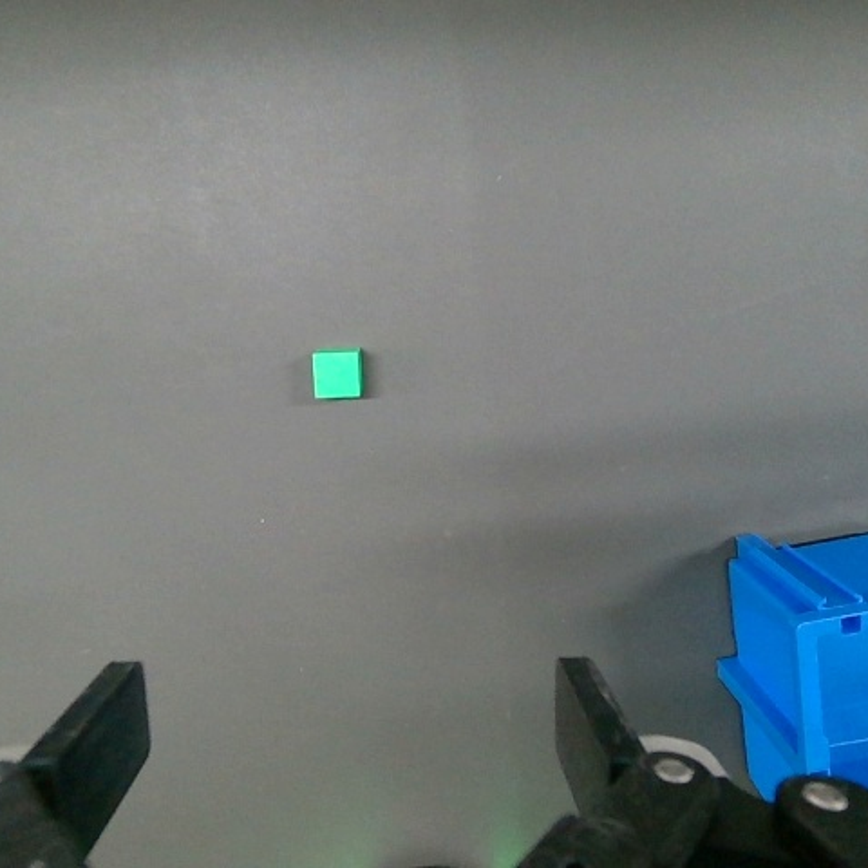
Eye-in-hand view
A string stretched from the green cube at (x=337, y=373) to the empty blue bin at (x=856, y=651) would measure 20.5 in.
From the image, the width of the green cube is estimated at 1.6 in.
